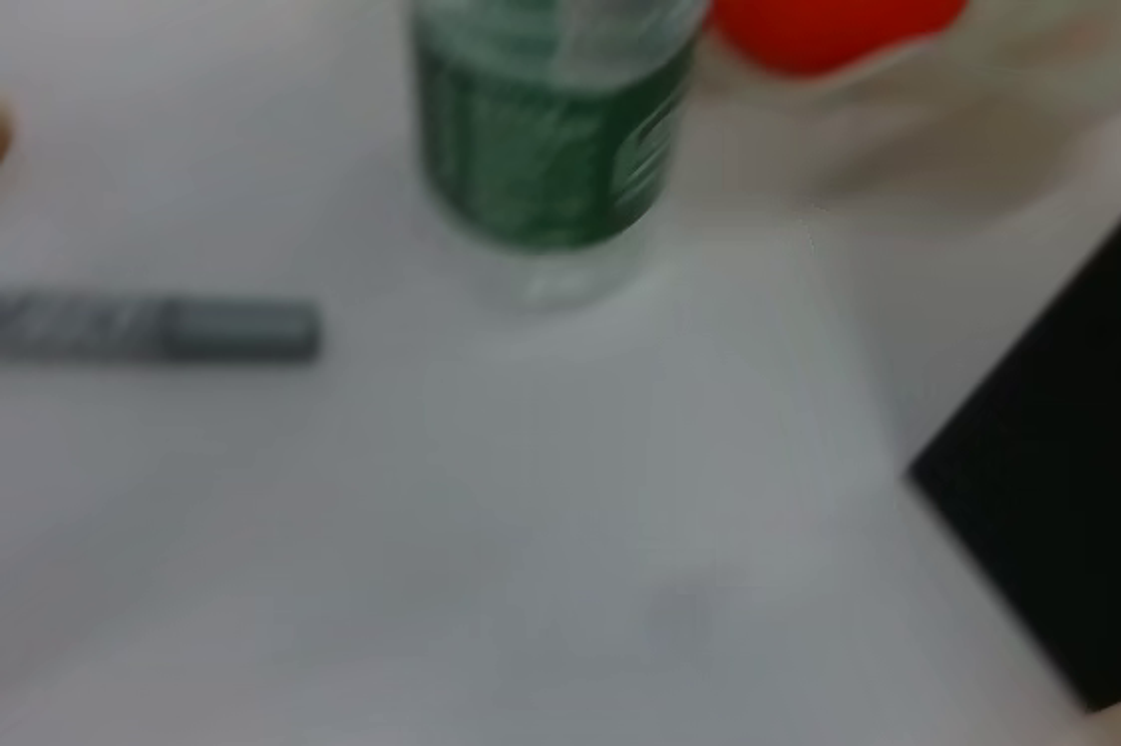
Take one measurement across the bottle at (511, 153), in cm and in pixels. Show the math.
Physical size: about 5.3 cm
Edges: (423, 153), (671, 153)
Size in pixels = 671 - 423 = 248 px
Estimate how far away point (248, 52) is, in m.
0.319
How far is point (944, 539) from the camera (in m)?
0.292
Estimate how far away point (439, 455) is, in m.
0.284
